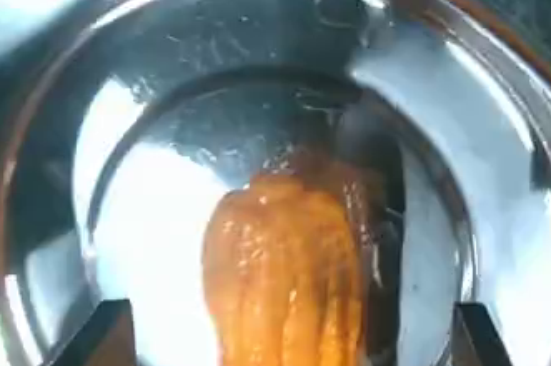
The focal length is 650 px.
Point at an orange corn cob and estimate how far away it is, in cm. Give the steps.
Position in the image: (290, 288)
Edges: (210, 320), (365, 320)
Size in pixels = 365 − 210 = 155 px
True size ≈ 4.4 cm
Distance = focal length × true size / size in pixels = 650 × 4.4 / 155 = 18.5 cm
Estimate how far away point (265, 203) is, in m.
0.175
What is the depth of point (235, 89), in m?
0.209
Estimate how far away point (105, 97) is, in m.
0.210
